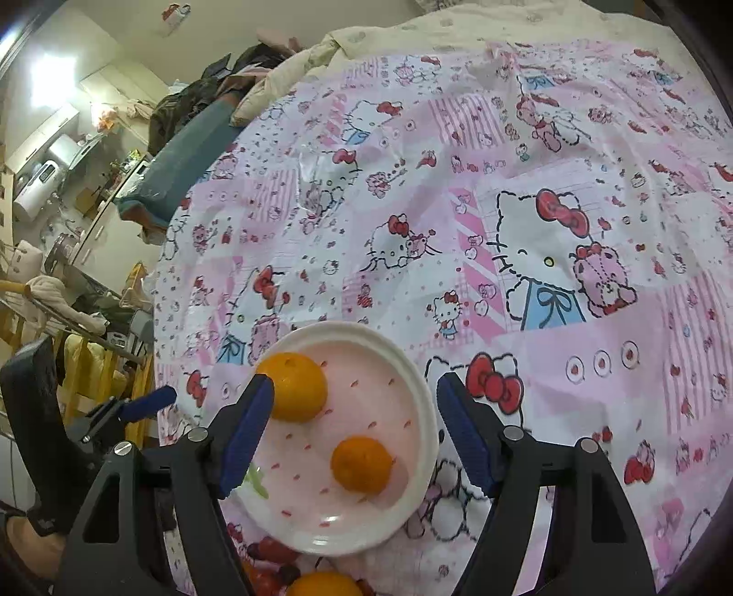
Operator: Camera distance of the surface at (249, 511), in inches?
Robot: I'd estimate 7.3in.
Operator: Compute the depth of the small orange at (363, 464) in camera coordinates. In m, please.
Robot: The depth is 0.170m.
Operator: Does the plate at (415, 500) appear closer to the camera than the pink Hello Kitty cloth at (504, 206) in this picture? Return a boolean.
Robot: true
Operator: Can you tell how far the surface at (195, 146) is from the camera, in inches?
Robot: Somewhere near 18.6in.
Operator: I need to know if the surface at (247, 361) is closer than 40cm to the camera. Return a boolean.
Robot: true
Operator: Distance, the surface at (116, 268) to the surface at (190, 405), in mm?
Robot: Straight line: 2340mm.
